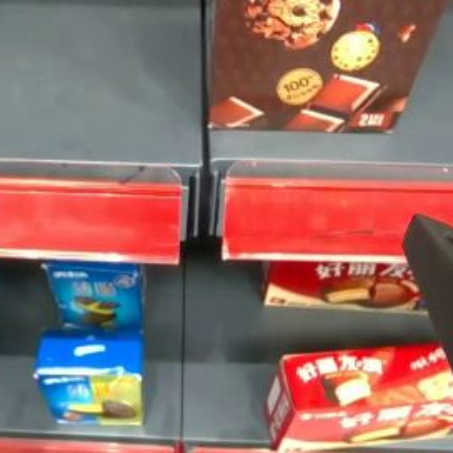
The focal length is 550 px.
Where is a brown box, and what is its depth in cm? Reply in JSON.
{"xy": [327, 10], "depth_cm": 21.8}
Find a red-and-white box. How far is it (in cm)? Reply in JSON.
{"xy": [357, 397], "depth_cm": 52.0}
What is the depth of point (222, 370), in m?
0.655
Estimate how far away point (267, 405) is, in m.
0.612
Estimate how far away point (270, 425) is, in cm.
60.5
